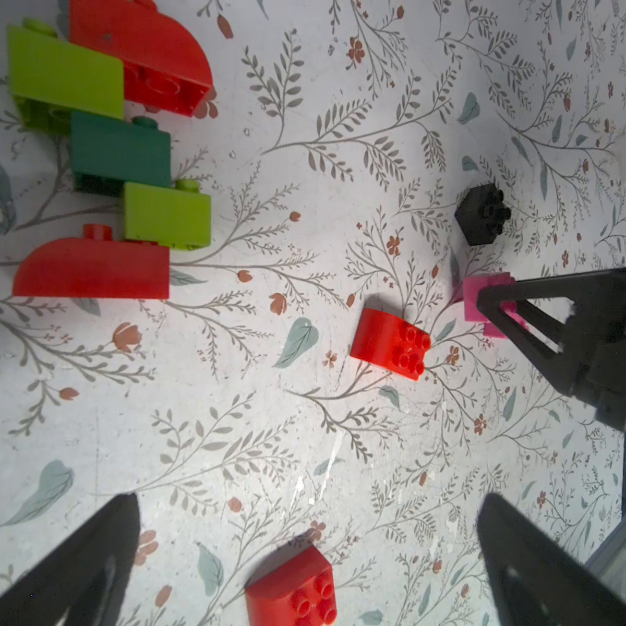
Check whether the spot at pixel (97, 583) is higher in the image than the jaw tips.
No.
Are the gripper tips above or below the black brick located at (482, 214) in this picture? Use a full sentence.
The gripper tips appear below the black brick located at (482, 214) in the picture.
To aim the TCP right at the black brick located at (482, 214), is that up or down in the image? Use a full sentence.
For pointing at the black brick located at (482, 214), the required shift in the wrist image is up.
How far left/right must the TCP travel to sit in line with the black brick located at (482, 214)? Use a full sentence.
Centering the tool tip on the black brick located at (482, 214) calls for a sideways translation of 13.6 centimeters right.
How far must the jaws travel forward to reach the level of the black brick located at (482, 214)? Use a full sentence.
Ignoring sideways offset, the black brick located at (482, 214) is ahead of the fingertips along the approach axis by 20.7 centimeters.
